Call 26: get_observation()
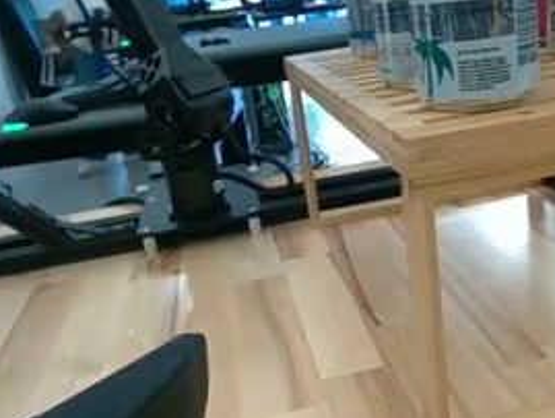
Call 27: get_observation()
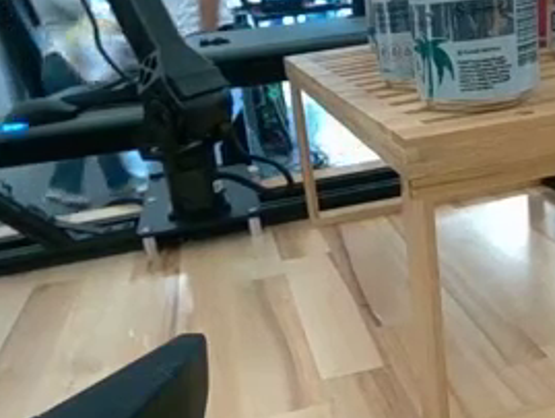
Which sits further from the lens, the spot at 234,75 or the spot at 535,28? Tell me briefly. Farther: the spot at 234,75
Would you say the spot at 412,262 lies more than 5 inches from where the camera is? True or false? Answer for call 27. true
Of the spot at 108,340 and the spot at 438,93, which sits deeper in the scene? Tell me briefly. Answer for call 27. That would be the spot at 108,340.
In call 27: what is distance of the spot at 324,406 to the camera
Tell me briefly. I'd estimate 15.3 inches.
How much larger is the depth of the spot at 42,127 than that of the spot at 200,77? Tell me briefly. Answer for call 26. Roughly 19.0 inches.
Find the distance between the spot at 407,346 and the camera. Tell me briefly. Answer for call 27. It's roughly 17.1 inches from the lens.
